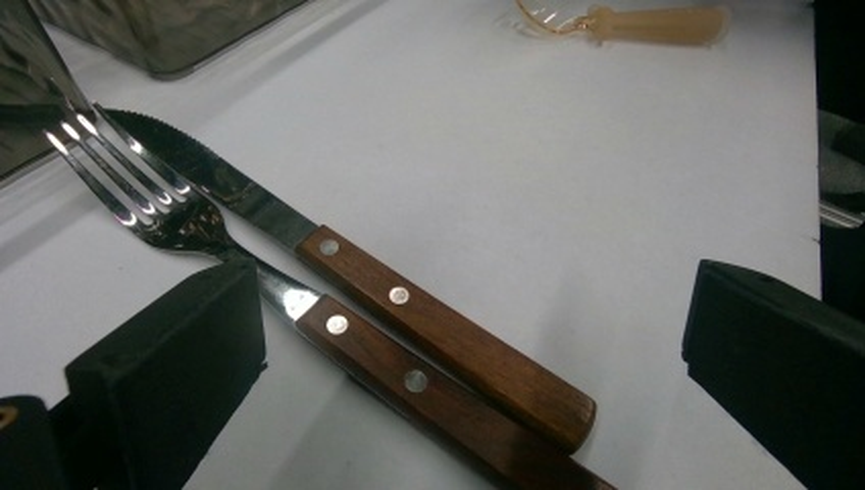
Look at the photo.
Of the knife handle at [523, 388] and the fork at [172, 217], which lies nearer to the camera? the knife handle
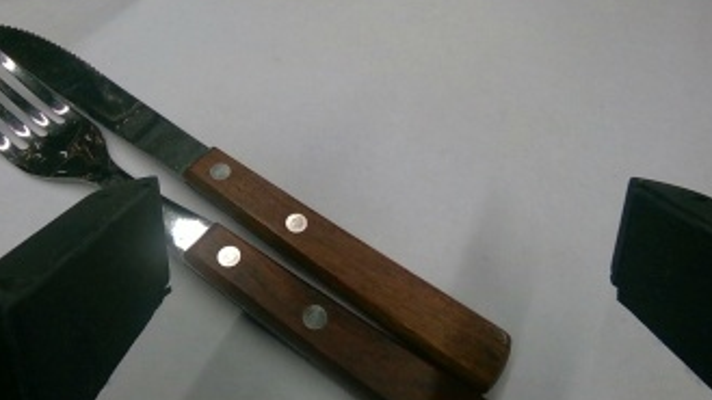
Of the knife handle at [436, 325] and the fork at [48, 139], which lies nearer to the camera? the knife handle
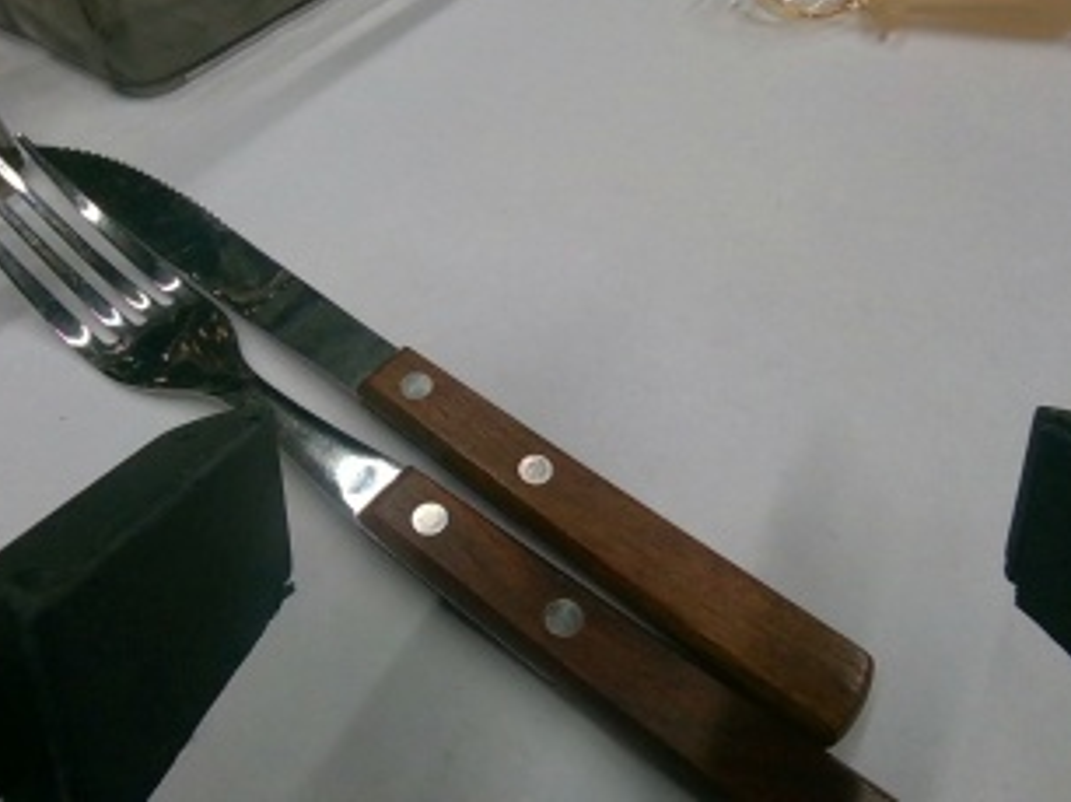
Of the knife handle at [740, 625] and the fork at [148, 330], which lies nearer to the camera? the knife handle
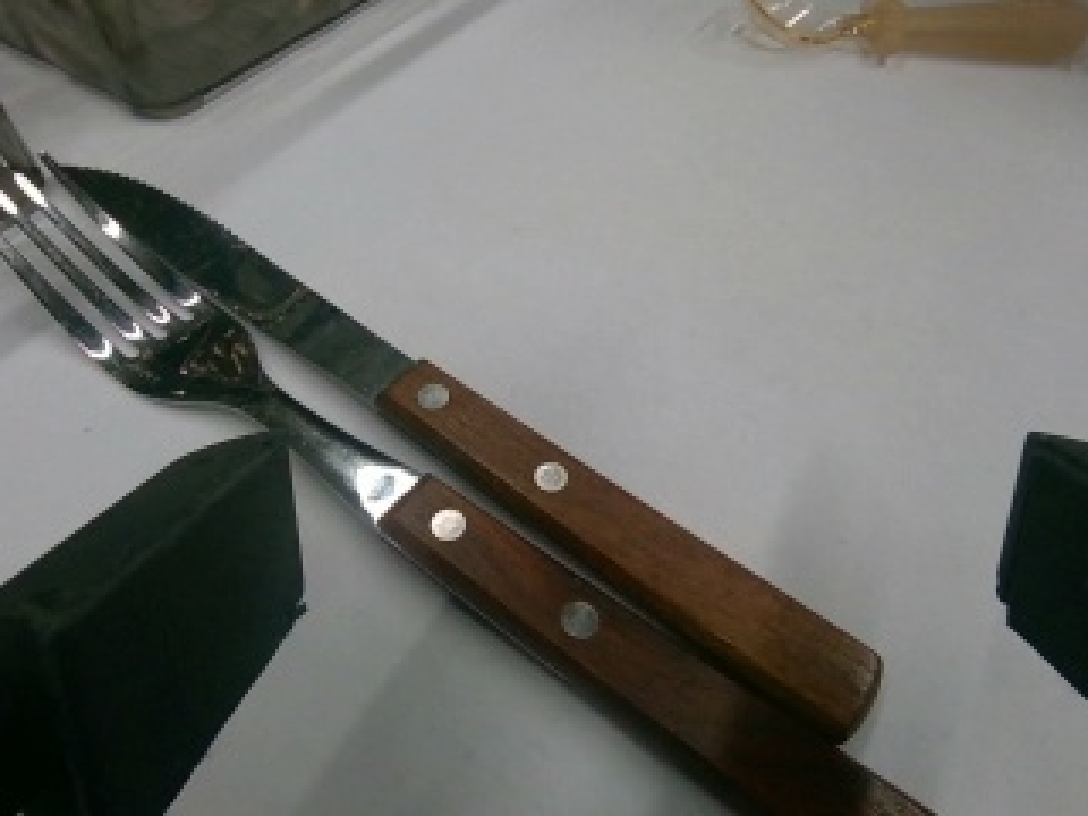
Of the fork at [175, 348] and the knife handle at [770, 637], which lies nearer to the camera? the knife handle
